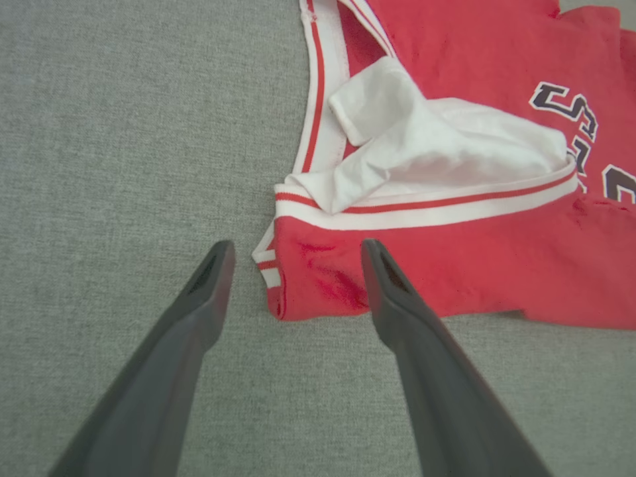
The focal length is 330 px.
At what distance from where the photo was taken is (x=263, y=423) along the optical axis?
5.44 inches

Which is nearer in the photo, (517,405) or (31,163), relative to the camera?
(31,163)

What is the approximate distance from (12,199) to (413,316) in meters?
0.155

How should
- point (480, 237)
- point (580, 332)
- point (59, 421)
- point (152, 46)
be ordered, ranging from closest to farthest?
1. point (59, 421)
2. point (152, 46)
3. point (480, 237)
4. point (580, 332)

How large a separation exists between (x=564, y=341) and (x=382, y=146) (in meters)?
0.162

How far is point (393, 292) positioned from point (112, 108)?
0.142 m

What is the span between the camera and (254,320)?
141 millimetres

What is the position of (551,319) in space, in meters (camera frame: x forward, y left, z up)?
(0.191, -0.129, -0.045)

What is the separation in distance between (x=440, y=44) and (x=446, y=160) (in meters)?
0.100

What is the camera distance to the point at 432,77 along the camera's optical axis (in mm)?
189

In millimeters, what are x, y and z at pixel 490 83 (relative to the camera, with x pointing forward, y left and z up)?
(202, -105, 95)

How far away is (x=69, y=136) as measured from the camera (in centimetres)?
12.6

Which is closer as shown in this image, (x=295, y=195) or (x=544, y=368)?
(x=295, y=195)

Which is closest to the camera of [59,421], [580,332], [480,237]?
[59,421]

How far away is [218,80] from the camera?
0.152m

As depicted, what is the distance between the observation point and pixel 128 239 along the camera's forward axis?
12.8 cm

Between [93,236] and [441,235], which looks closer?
[93,236]

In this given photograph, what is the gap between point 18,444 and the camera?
108mm

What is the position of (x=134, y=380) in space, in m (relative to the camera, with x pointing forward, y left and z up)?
(0.058, 0.034, -0.027)

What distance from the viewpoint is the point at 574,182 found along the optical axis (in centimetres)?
18.0

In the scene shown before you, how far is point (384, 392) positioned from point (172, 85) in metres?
0.177

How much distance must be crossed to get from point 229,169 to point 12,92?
101 millimetres

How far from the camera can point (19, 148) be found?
4.71 inches
